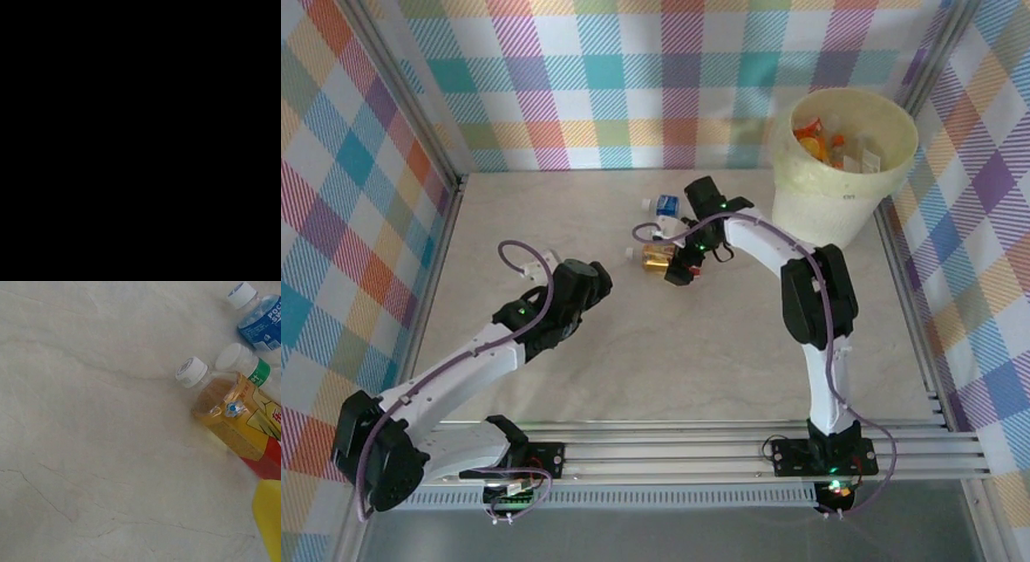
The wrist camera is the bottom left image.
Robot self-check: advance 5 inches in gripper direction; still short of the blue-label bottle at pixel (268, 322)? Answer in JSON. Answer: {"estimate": true}
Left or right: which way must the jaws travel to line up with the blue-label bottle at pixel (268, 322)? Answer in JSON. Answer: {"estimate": "right"}
